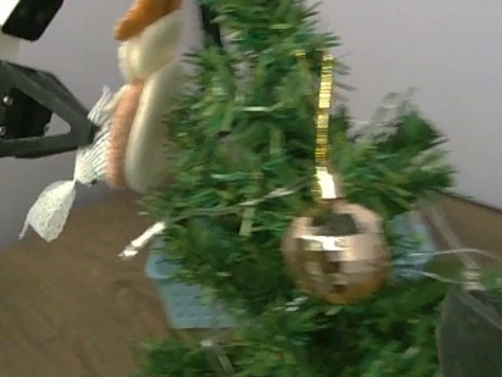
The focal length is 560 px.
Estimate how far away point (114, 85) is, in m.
0.993
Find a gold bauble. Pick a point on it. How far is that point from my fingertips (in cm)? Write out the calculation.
Where the fingertips would meet: pixel (183, 323), depth ≈ 9.5 cm
Gold bauble: pixel (335, 246), depth ≈ 19.2 cm
Forward = object depth - fingertip depth = 19.2 - 9.5 = 9.7 cm
Right of the fingertips ≈ 5.4 cm
Down from the fingertips ≈ 0.9 cm
Total distance = √(forward² + right² + down²) = √(9.7² + 5.4² + 0.9²) = 11.1 cm
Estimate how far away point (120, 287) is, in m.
0.721
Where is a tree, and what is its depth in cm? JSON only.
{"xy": [299, 354], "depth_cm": 22.5}
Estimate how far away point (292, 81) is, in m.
0.233
